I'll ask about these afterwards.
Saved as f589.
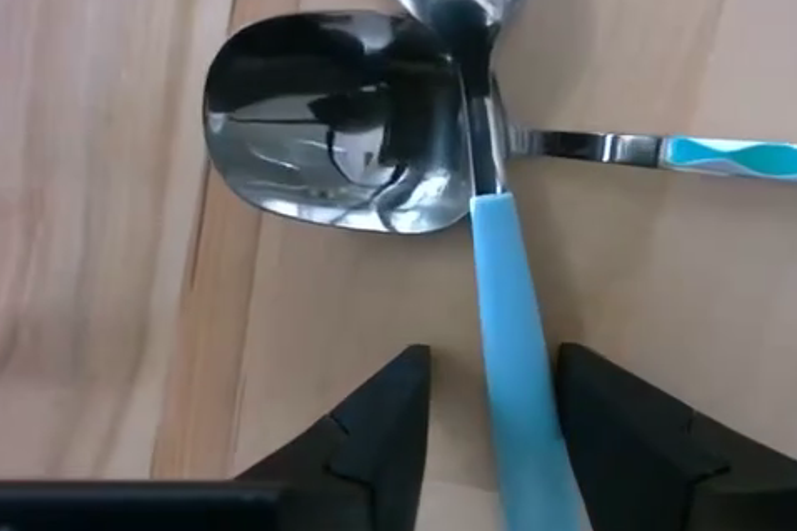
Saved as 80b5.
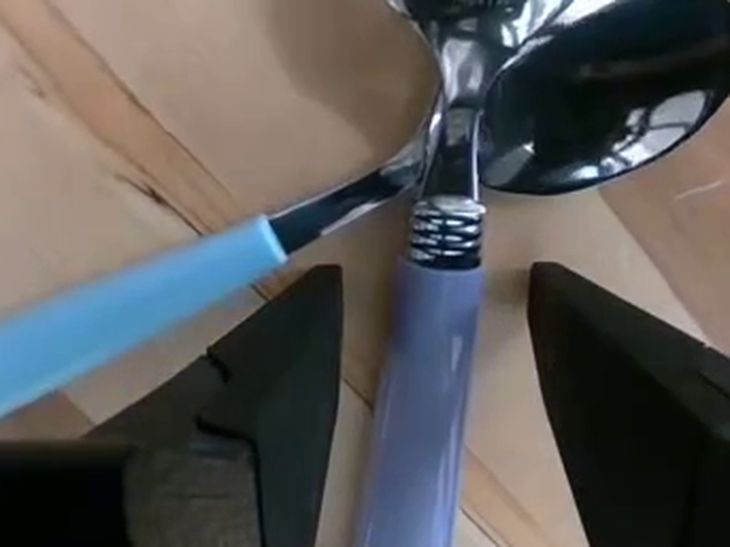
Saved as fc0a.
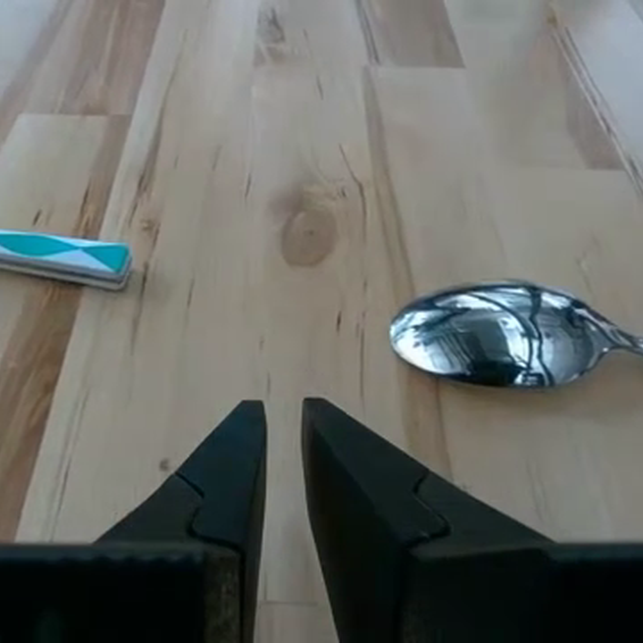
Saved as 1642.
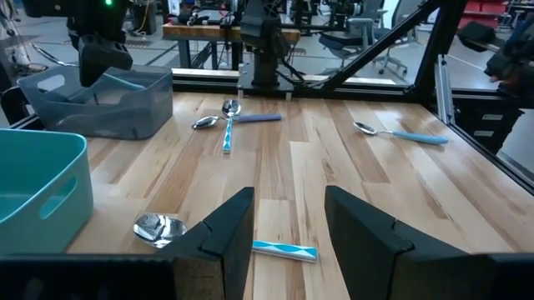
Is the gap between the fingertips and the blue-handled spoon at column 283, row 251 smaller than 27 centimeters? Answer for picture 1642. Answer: Yes.
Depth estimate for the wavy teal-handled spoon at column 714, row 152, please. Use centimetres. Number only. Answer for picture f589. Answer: 9.2
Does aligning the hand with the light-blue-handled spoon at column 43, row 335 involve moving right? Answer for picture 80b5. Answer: No.
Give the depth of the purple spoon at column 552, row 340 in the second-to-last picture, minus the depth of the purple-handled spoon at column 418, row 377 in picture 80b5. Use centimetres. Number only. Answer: 4.1
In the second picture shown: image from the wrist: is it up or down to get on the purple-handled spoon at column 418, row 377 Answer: down
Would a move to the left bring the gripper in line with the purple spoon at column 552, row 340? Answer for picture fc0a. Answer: No.
